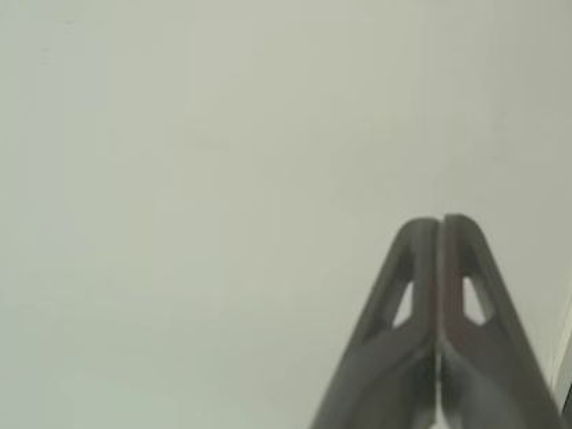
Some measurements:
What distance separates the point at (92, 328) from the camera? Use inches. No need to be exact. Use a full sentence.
The point at (92, 328) has a depth from the camera of 28 in.
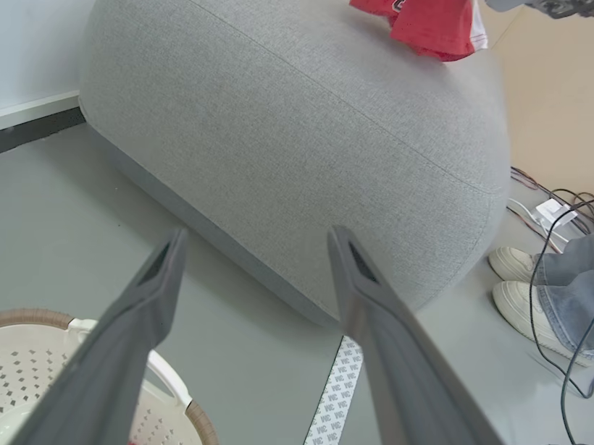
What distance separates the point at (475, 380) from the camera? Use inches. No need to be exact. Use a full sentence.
The point at (475, 380) has a depth from the camera of 25 in.
